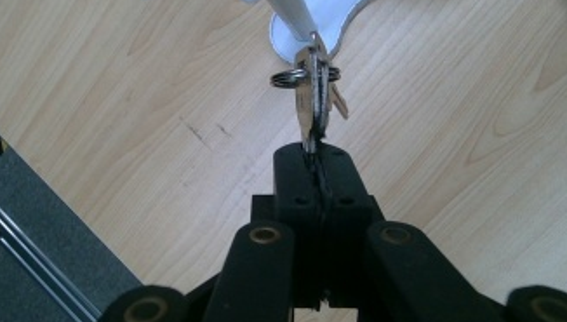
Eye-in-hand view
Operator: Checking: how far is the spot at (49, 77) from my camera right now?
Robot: 366 millimeters.
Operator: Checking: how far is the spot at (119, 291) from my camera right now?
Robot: 1052 millimeters.
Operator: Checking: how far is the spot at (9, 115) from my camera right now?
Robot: 379 millimeters.
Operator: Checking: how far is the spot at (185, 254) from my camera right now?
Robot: 349 millimeters.
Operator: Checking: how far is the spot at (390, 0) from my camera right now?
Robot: 298 millimeters.
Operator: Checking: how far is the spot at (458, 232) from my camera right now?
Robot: 300 millimeters.
